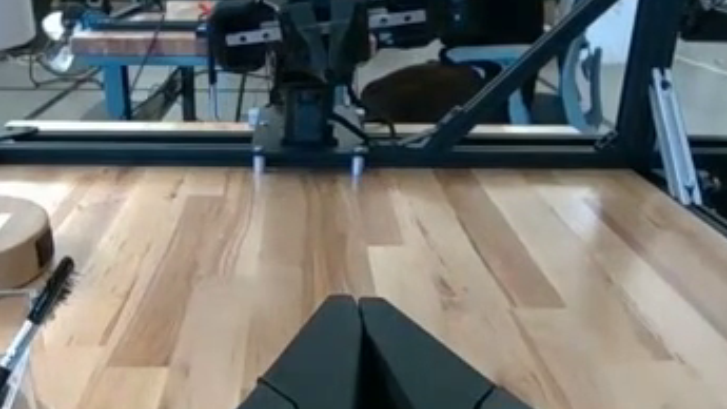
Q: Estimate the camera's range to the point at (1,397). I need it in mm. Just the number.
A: 267
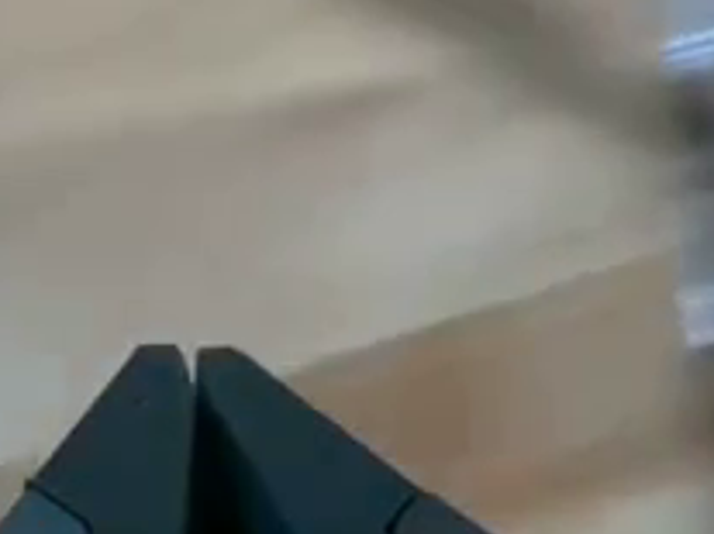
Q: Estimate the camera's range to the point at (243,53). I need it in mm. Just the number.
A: 190
